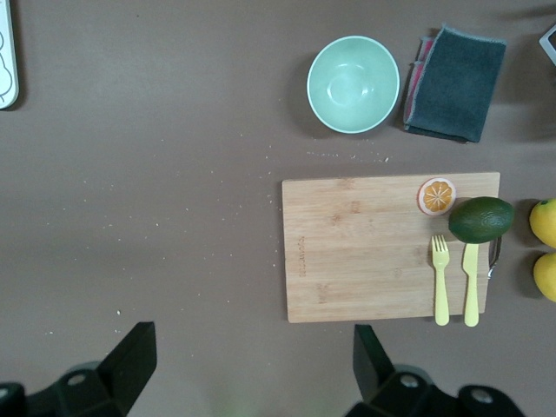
Given a 0.026 meters finger opening, is the slice narrow enough? Return JSON. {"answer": false}
what's the camera-frame offset from the cutting board @ 358,234 to the yellow fork @ 440,255 (left/right, up/down, forward/back)? (in meters) Count right and down and forward as positive. Return JSON. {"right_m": 0.128, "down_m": 0.034, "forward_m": -0.003}
